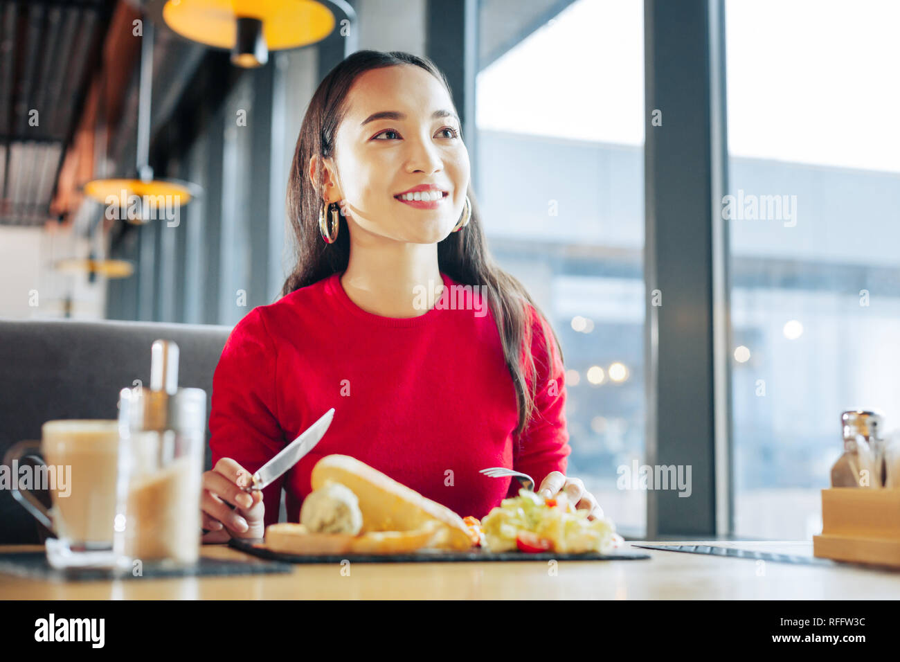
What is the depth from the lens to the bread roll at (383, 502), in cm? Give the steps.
Edges: (316, 463), (472, 546)
Real size parallel to the image plane ≈ 17.8 cm
Size in the image = √((472 - 316)² + (546 - 463)²) = 177 px
Focal length ≈ 920 px
Depth = focal length · real size / size in the image = 920 · 17.8 / 177 = 92.5 cm
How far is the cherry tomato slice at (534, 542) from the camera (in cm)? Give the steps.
Edges: (515, 541), (552, 546)
Real size parallel to the image plane ≈ 3.7 cm
Size in the image = √((552 - 515)² + (546 - 541)²) = 37 px
Depth = focal length · real size / size in the image = 920 · 3.7 / 37 = 92.0 cm
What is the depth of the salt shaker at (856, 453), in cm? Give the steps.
Edges: (856, 410), (856, 487)
Real size parallel to the image plane ≈ 8.5 cm
Size in the image = 487 - 410 = 77 px
Depth = focal length · real size / size in the image = 920 · 8.5 / 77 = 101.6 cm
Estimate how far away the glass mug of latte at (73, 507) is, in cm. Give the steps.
Edges: (64, 420), (64, 569)
Real size parallel to the image plane ≈ 12.4 cm
Size in the image = 569 - 420 = 149 px
Depth = focal length · real size / size in the image = 920 · 12.4 / 149 = 76.6 cm
